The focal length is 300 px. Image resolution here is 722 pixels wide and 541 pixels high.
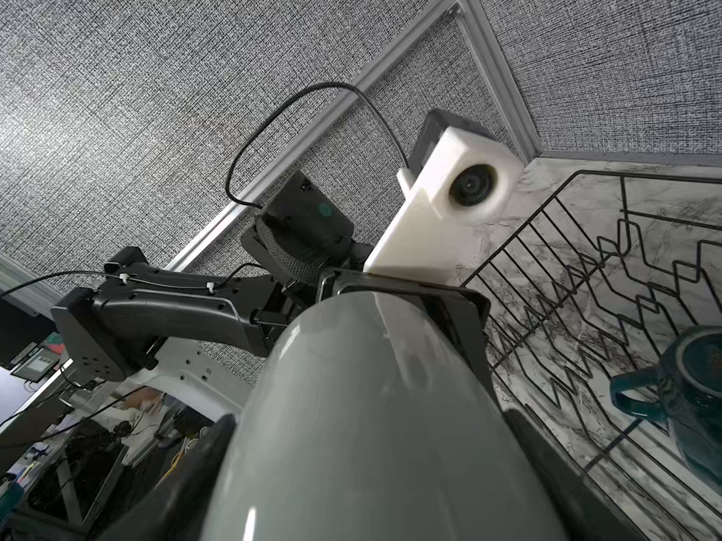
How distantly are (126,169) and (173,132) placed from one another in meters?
0.117

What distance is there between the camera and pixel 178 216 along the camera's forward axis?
661mm

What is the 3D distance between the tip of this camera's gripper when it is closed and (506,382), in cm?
41.0

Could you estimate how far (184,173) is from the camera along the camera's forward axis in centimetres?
63.7

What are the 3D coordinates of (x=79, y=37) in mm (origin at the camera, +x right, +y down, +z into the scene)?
(-489, -378, 529)

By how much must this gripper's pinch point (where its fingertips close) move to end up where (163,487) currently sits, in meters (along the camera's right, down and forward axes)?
(-0.049, -0.001, -0.023)

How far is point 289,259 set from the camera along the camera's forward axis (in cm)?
19.7

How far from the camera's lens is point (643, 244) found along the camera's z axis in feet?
1.401

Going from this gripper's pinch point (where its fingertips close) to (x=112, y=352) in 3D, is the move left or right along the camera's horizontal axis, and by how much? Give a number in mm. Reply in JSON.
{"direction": "left", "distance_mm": 262}

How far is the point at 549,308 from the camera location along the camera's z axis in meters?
0.464

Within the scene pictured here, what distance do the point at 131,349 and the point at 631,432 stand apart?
53.9cm

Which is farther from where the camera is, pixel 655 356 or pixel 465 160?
pixel 655 356

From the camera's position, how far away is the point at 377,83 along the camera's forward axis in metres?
0.672

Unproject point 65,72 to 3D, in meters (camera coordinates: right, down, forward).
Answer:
(-0.522, -0.327, 0.540)

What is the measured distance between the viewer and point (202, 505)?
0.266ft

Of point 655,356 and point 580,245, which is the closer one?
point 655,356

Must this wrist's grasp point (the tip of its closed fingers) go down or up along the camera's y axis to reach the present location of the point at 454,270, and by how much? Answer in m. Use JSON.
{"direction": "up", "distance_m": 0.049}

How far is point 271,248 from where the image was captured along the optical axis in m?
0.199

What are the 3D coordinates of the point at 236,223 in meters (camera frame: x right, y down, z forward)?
(-0.279, -0.098, 0.685)

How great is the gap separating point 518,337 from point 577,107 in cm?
47.5

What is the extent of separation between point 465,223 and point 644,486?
0.338 metres

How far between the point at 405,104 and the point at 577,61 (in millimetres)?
338

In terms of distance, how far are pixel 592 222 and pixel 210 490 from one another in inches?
25.02

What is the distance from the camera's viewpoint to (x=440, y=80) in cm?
69.8

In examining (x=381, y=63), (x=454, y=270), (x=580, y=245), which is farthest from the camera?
(x=381, y=63)

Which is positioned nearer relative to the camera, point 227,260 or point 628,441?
point 628,441

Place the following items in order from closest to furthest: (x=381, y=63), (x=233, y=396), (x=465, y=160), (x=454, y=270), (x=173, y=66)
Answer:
1. (x=465, y=160)
2. (x=454, y=270)
3. (x=233, y=396)
4. (x=173, y=66)
5. (x=381, y=63)
